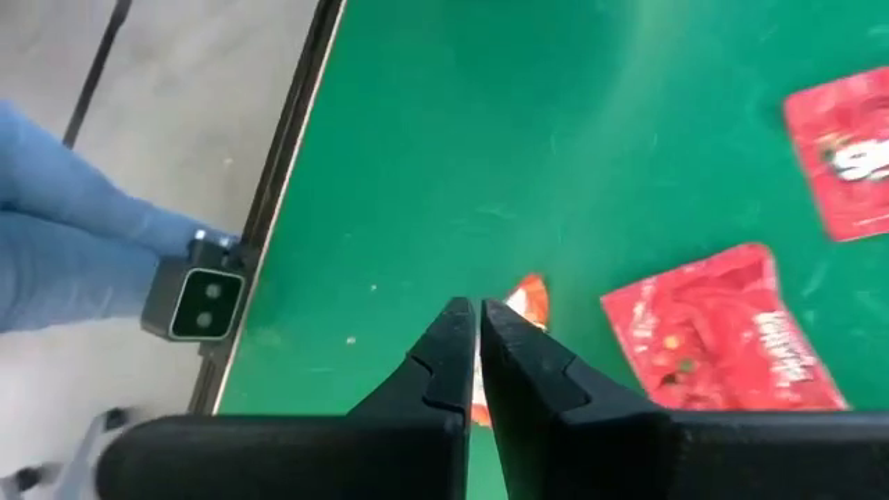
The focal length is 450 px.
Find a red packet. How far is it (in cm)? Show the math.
Pixel: (717, 349)
Edge pixels: (647, 391), (792, 318)
Span in pixels = √((792 - 647)² + (391 - 318)²) = 162 px
Real span ≈ 6.9 cm
Distance = focal length · real span / span in pixels = 450 · 6.9 / 162 = 19.2 cm
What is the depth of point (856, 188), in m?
0.207
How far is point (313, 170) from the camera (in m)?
0.306
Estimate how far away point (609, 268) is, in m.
0.237
